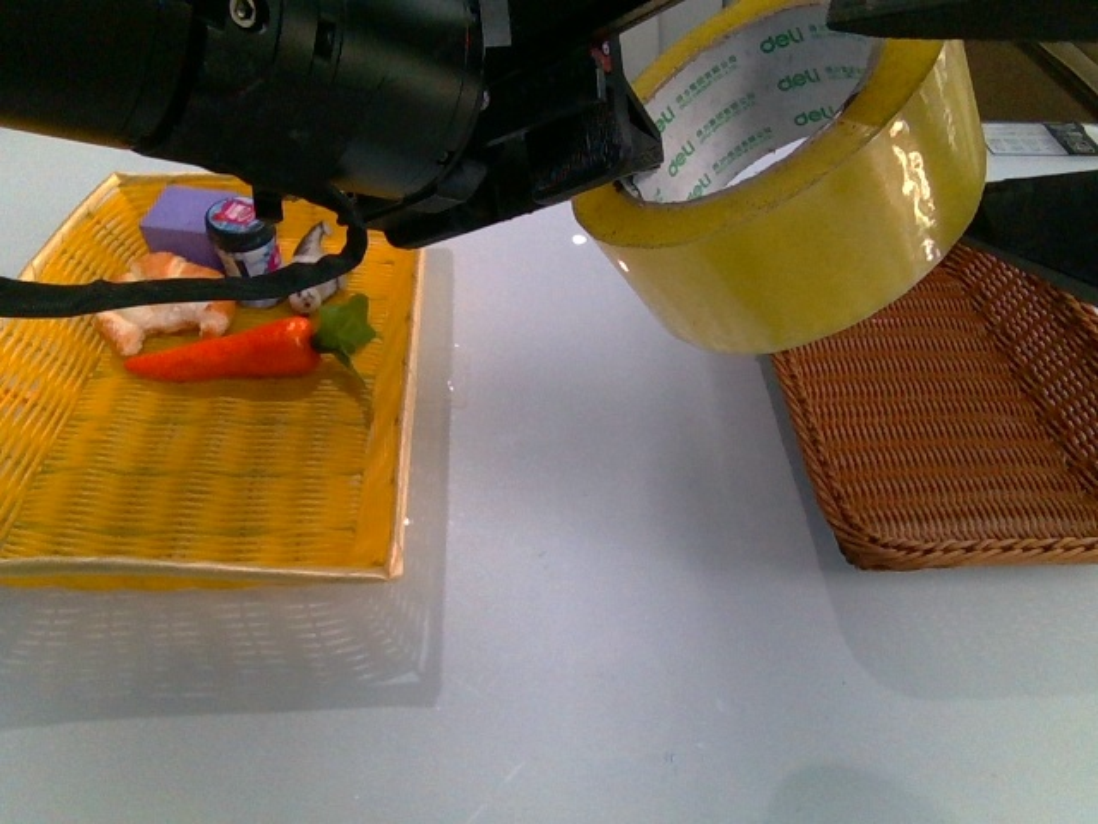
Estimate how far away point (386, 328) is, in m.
0.527
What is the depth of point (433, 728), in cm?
38.4
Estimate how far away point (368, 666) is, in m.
0.389
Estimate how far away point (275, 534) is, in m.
0.439
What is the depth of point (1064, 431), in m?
0.487
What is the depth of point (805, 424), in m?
0.420
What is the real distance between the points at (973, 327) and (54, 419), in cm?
72.2
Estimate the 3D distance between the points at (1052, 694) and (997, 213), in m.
0.354
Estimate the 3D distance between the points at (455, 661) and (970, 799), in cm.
28.7
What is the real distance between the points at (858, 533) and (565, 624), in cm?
18.9
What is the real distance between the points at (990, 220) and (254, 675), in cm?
42.1
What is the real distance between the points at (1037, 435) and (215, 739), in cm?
58.8
